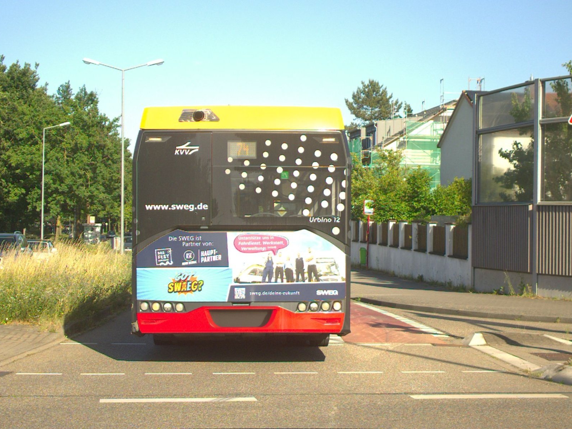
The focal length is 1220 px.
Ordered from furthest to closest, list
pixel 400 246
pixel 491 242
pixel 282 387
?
pixel 400 246 → pixel 491 242 → pixel 282 387

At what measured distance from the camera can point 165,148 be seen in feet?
45.2

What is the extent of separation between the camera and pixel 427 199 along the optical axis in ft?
162

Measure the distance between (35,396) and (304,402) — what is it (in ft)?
8.76

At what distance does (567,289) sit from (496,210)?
417 centimetres

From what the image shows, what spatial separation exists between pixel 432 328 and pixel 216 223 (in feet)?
34.8

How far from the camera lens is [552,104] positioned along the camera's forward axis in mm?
30772

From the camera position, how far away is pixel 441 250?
40804 mm

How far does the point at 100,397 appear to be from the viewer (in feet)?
39.3

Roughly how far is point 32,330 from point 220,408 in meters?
8.63

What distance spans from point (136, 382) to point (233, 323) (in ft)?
4.21

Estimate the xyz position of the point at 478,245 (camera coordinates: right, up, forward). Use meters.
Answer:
(5.52, -0.88, 35.16)

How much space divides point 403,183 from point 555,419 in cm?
3912

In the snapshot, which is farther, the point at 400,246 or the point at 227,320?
the point at 400,246

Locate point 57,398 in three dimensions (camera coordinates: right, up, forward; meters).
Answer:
(-2.22, -1.78, 11.91)

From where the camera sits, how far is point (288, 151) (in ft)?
45.0

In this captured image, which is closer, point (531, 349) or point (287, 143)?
point (287, 143)

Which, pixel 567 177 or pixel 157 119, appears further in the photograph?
pixel 567 177

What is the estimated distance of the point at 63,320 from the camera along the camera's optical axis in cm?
1938

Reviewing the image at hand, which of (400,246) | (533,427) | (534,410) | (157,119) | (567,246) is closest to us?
(533,427)

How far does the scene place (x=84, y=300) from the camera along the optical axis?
20.8m

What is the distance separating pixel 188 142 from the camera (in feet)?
45.0

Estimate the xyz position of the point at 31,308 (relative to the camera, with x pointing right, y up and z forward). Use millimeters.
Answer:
(-4043, -1482, 19405)
